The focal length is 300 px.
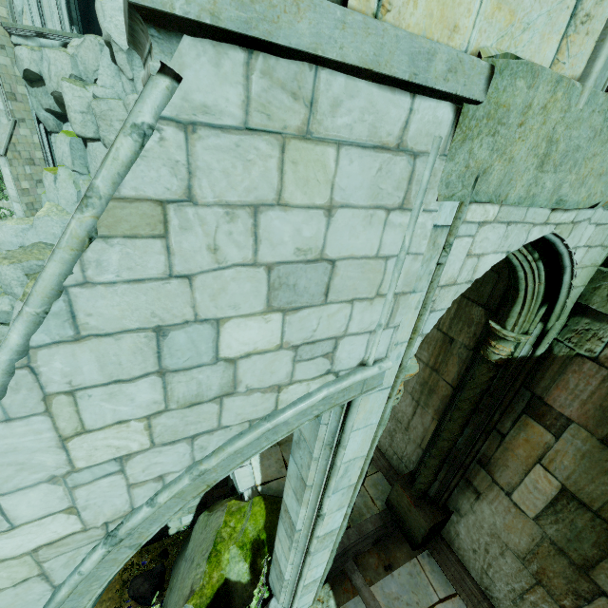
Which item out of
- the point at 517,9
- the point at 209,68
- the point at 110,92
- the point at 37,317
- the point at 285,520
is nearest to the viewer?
the point at 209,68

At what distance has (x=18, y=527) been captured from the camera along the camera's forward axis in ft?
5.72

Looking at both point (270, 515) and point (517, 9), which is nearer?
point (517, 9)

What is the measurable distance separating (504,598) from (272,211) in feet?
25.6

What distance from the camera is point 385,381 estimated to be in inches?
108

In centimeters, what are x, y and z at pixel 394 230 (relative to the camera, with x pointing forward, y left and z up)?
(188, -56, 46)

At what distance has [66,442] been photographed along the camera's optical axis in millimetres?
1599

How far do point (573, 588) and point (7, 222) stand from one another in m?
27.0

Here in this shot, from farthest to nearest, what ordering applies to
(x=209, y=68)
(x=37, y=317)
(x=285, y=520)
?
1. (x=285, y=520)
2. (x=37, y=317)
3. (x=209, y=68)

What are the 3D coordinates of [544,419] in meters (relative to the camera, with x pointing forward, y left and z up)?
(4.47, -3.54, -1.70)

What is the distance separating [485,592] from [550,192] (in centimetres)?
726

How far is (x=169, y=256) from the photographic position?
4.48 feet

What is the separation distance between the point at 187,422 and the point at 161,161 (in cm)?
151

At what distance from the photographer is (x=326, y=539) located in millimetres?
4098

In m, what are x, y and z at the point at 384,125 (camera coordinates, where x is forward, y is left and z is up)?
(1.51, -0.40, 0.88)

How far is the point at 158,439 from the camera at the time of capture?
1.88 m

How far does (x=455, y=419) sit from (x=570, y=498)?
1.67 metres

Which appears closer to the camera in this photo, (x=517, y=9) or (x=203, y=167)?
(x=203, y=167)

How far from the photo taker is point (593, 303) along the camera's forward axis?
3.74 meters

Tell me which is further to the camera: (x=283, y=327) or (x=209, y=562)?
(x=209, y=562)

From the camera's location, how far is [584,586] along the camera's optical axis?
14.0 feet

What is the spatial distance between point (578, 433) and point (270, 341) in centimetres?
477

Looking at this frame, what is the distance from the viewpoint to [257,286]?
165 cm
